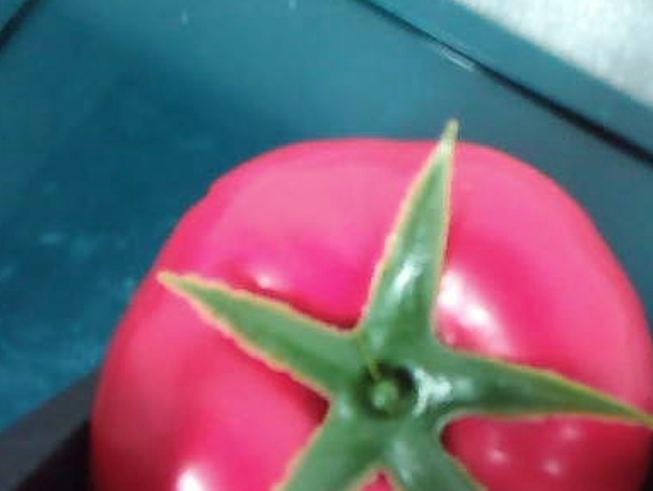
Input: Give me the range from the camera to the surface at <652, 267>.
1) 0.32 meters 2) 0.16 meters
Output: 2)
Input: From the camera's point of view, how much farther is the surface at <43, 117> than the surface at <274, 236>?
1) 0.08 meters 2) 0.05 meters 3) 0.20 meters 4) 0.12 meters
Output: 1)
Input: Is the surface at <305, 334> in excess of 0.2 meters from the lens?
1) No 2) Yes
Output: 1)
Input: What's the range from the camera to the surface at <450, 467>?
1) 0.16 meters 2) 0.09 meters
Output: 2)
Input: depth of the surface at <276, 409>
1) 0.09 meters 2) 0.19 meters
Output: 1)
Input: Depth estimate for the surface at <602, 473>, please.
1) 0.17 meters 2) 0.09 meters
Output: 2)
